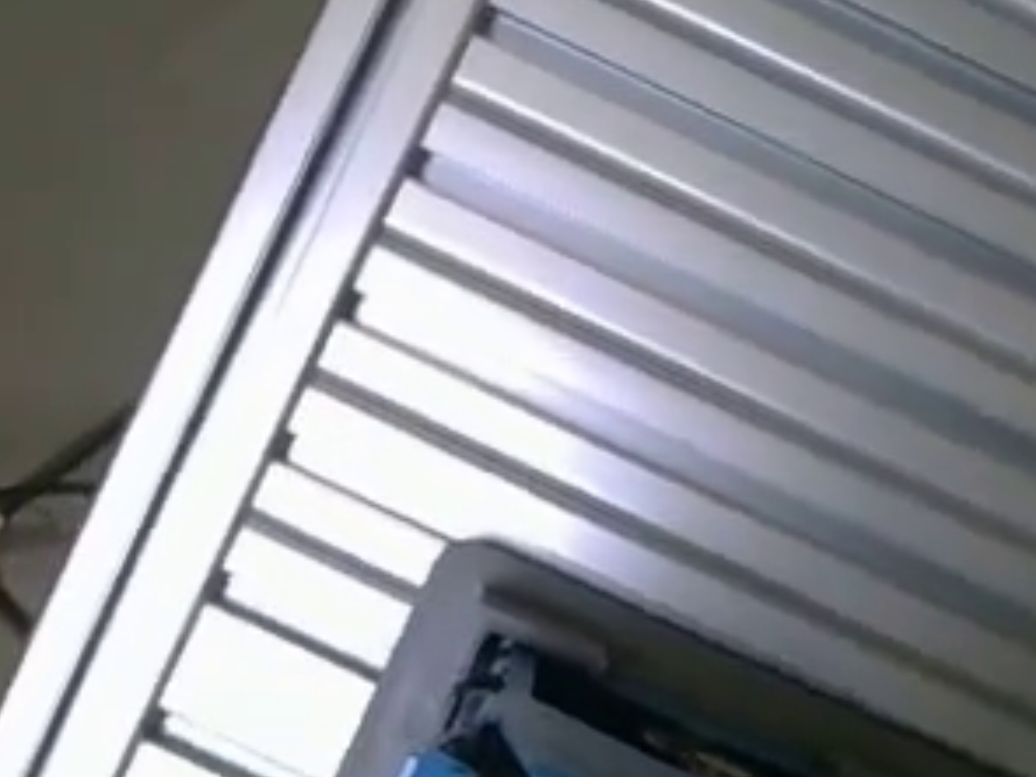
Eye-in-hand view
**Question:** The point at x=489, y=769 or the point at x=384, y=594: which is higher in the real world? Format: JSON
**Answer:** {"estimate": "point at x=489, y=769"}

